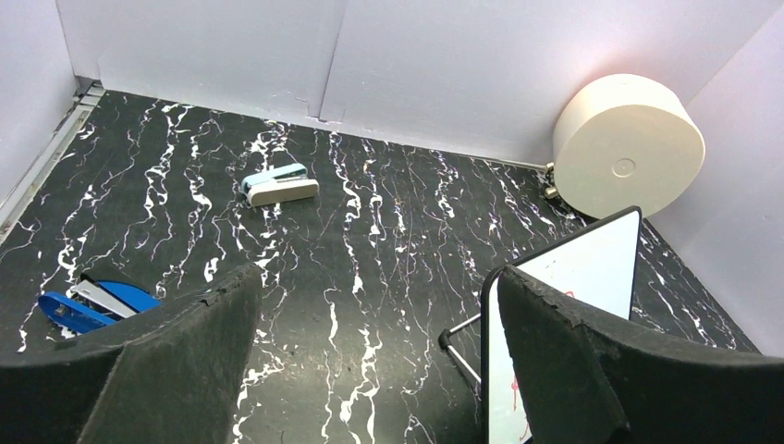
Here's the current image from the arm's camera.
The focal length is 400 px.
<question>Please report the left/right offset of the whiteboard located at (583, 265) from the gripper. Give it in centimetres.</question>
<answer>21.0 centimetres right</answer>
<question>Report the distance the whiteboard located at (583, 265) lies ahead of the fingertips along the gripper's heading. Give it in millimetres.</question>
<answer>151 millimetres</answer>
